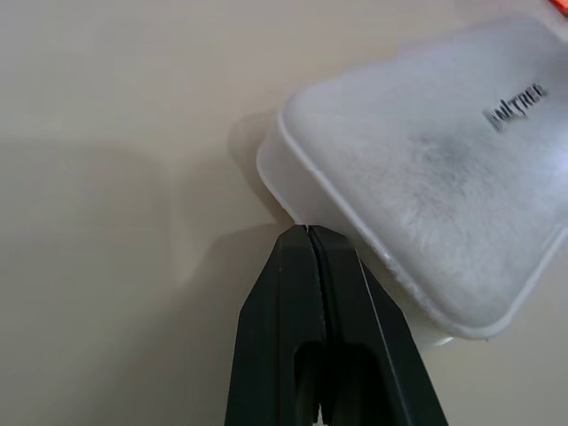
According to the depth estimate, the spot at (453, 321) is 78 millimeters from the camera.
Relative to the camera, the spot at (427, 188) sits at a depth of 92 millimeters.
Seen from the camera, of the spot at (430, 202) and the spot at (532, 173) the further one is the spot at (532, 173).
